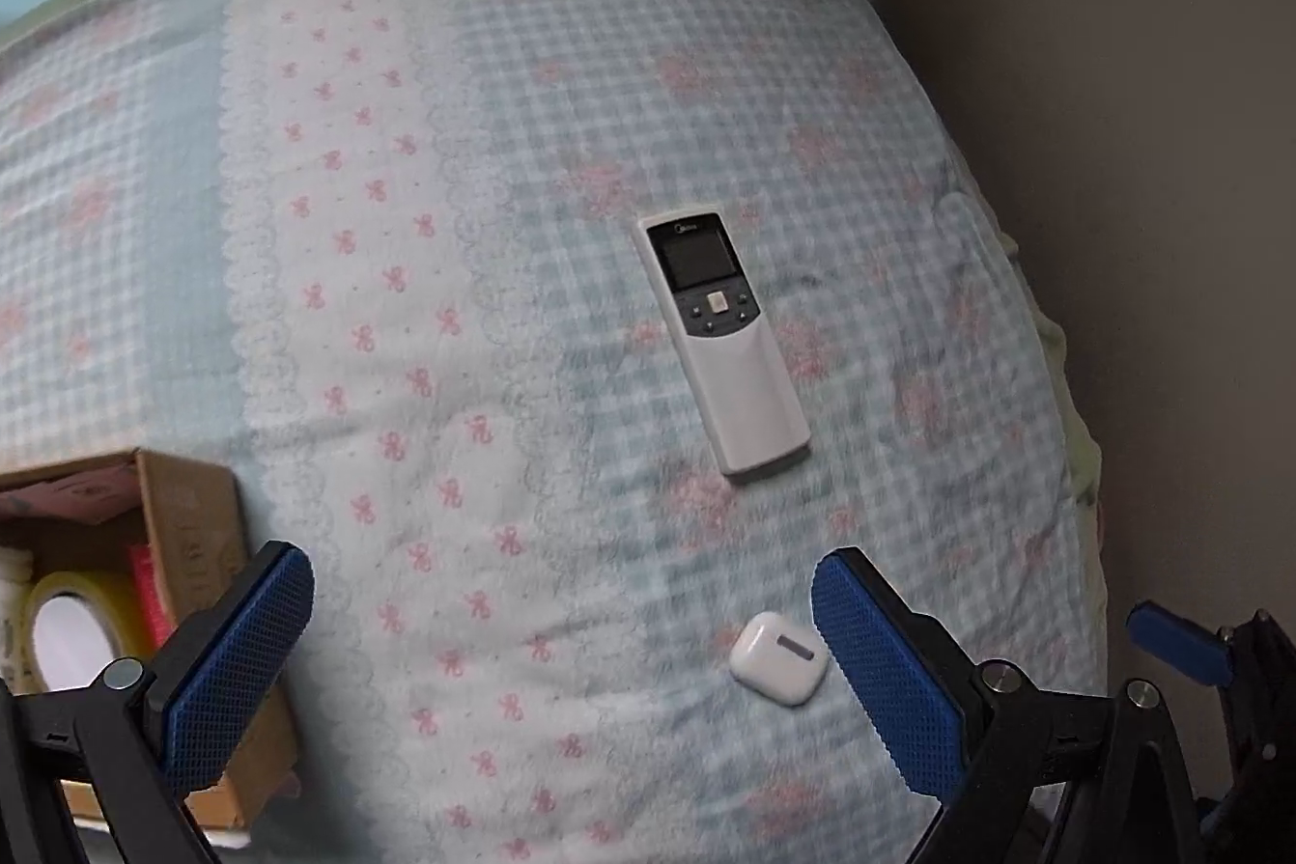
What is the maximum extent of the white remote near (755, 423)?
A. 487 millimetres
B. 153 millimetres
C. 273 millimetres
Answer: B.
